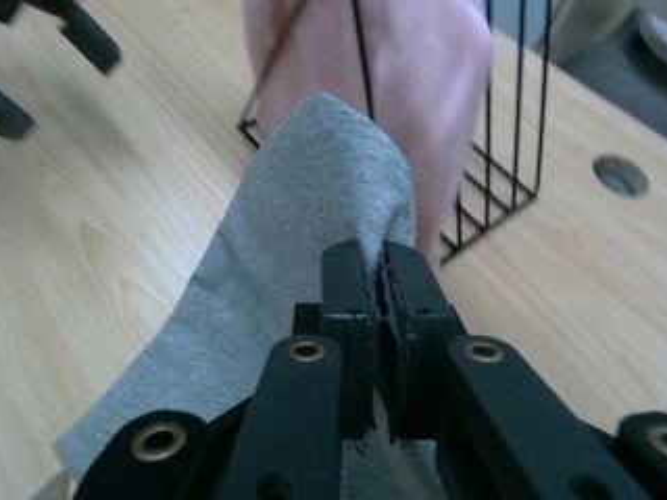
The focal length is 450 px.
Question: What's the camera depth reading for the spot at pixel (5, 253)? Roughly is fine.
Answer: about 28 centimeters

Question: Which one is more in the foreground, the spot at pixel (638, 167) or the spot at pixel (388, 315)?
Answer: the spot at pixel (388, 315)

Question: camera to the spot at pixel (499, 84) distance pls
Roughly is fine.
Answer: about 45 centimeters

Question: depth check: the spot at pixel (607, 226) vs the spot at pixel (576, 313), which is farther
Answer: the spot at pixel (607, 226)

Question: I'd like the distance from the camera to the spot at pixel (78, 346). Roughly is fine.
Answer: about 26 centimeters

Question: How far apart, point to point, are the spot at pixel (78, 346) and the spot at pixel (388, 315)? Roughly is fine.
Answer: about 23 centimeters

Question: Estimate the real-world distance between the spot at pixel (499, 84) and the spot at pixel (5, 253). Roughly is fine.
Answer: about 44 centimeters

